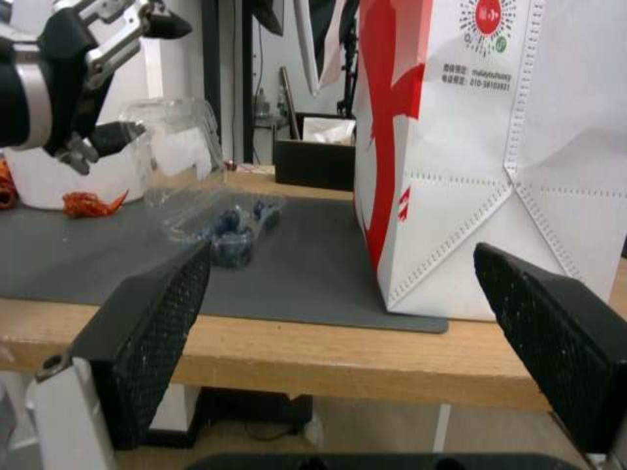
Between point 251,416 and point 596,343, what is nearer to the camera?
point 596,343

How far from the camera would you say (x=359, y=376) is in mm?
229

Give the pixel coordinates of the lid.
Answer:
(176, 149)

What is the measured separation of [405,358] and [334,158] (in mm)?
529

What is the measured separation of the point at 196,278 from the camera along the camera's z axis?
0.107 metres

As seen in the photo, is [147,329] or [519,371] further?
[519,371]

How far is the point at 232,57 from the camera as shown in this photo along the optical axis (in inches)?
46.68

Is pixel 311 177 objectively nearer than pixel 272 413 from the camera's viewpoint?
Yes

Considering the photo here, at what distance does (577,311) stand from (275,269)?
305 mm

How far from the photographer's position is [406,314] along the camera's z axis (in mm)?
287

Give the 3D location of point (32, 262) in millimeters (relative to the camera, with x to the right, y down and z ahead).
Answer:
(-308, 20, 345)

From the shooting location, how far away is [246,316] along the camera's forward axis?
10.95 inches

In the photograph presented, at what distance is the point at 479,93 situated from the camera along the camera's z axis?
0.249m

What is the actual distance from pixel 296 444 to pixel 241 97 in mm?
1088

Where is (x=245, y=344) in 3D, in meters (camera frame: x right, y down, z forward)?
(-0.054, 0.063, 0.248)

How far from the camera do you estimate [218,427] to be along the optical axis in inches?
47.50

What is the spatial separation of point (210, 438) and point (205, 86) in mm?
917

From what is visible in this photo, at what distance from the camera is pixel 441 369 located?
0.749 feet
